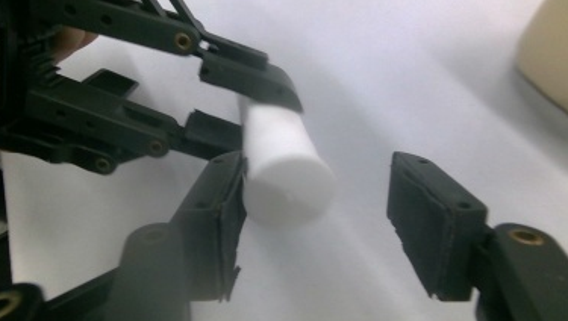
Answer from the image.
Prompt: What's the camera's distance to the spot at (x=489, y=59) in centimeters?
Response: 19.6 cm

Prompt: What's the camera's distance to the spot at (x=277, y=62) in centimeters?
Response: 22.0 cm

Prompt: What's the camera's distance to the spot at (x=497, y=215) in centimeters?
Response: 16.0 cm

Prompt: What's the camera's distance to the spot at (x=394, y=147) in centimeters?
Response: 18.2 cm

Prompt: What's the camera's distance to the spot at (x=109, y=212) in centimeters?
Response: 19.1 cm

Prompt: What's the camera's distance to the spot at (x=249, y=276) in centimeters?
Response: 16.6 cm

